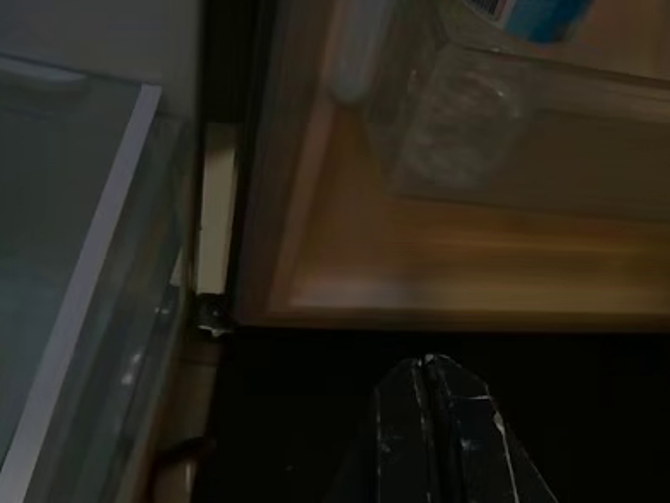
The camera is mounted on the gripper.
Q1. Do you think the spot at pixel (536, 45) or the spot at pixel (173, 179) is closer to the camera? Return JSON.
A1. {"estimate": "spot at pixel (536, 45)"}

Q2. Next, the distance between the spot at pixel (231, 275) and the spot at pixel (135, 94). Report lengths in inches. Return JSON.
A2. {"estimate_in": 6.8}

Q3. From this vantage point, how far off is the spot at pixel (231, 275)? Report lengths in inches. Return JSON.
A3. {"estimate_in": 20.9}

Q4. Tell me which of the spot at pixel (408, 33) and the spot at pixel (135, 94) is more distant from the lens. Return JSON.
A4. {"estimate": "spot at pixel (135, 94)"}

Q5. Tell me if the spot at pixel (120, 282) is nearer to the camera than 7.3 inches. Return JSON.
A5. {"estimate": false}

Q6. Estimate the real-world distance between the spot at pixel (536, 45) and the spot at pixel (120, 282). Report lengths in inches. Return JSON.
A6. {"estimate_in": 8.5}

